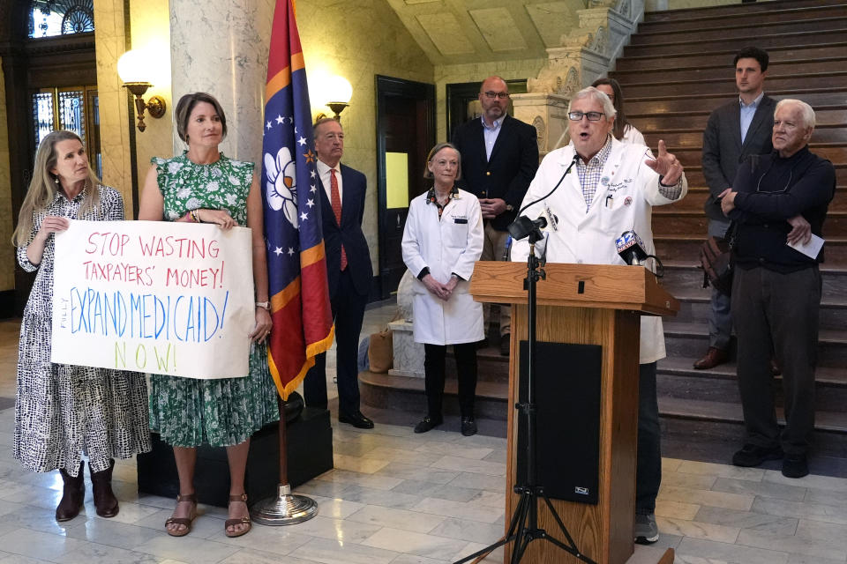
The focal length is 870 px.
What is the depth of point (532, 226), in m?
2.625
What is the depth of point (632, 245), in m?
2.855
